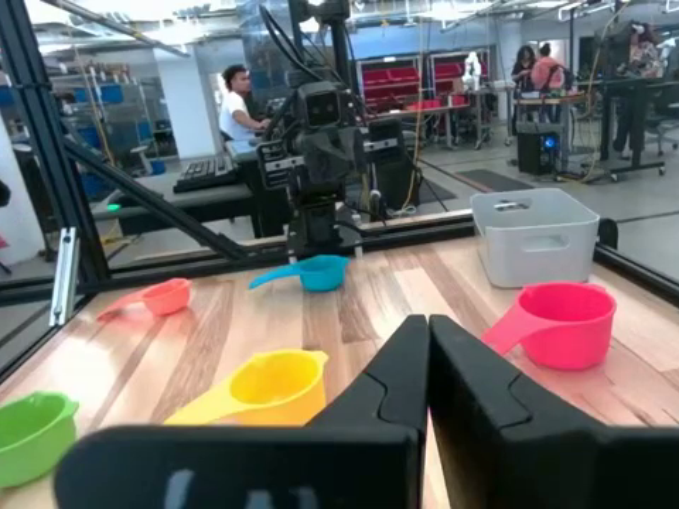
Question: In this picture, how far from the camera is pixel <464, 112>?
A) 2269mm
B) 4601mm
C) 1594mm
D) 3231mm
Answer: B

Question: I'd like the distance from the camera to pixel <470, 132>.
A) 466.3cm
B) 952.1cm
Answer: A

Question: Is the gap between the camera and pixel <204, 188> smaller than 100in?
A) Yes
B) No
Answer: A

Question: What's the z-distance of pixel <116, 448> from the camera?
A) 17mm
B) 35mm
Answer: B

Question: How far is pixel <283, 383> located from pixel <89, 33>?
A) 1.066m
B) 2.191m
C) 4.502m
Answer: C

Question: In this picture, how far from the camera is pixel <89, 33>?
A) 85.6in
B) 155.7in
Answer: B

